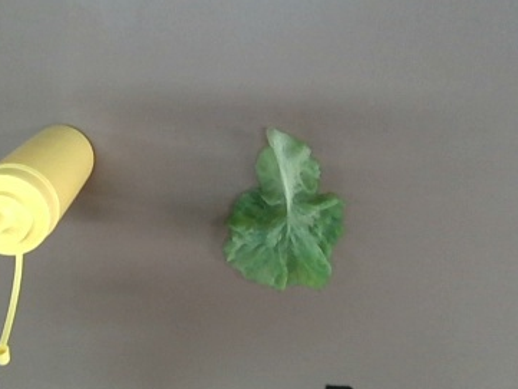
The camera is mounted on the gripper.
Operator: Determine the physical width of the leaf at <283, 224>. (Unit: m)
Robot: Around 0.106 m, I'd say.
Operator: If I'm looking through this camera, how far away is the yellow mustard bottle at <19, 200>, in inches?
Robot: Roughly 15.1 in from the viewpoint.
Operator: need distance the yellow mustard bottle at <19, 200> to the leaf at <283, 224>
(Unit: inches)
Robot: Close to 10.3 in.
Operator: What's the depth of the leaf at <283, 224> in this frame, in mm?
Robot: Depth: 544 mm.
